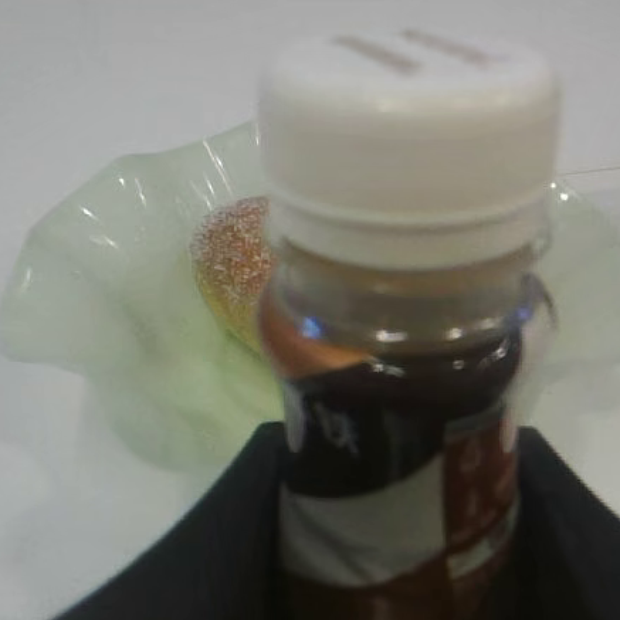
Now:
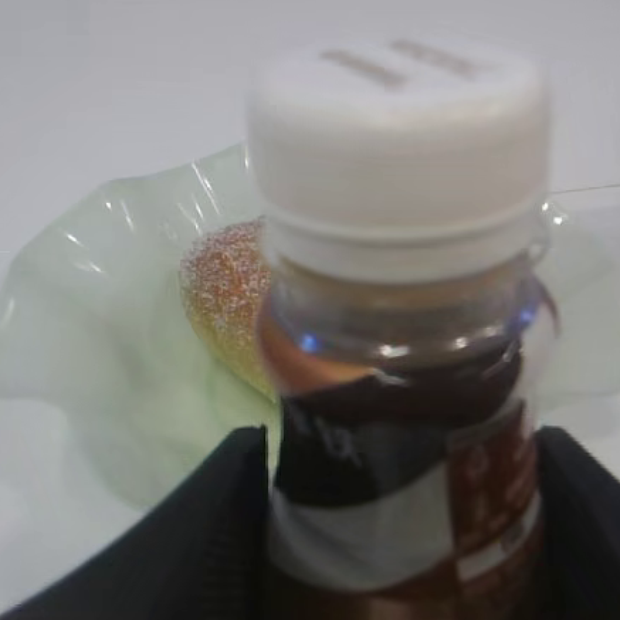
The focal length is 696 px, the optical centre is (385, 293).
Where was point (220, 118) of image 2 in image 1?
[230, 98]
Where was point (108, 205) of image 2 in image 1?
[121, 181]
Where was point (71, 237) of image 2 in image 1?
[86, 211]
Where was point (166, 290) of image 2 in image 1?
[178, 264]
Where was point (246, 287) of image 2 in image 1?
[258, 258]
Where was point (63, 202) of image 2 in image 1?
[75, 179]
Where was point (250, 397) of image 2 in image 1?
[261, 370]
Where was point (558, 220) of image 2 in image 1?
[565, 196]
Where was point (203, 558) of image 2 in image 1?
on the gripper
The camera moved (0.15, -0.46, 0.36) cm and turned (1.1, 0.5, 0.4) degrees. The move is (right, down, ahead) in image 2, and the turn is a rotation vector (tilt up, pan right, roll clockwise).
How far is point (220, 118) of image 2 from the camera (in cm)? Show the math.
Same point in image 1: (230, 98)
Lens distortion: small
With the camera's turn undone = (230, 98) rotated by (-1.1, -0.5, -0.4) degrees = (223, 113)
Parallax in y = 113 - 118 = -5 px, too small to triangulate
Depth by eye ≈ 50.5 cm
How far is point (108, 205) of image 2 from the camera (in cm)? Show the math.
Same point in image 1: (121, 181)
Lens distortion: small
With the camera's turn undone = (121, 181) rotated by (-1.1, -0.5, -0.4) degrees = (114, 196)
Parallax in y = 196 - 205 = -9 px, too small to triangulate
Depth by eye ≈ 28.7 cm
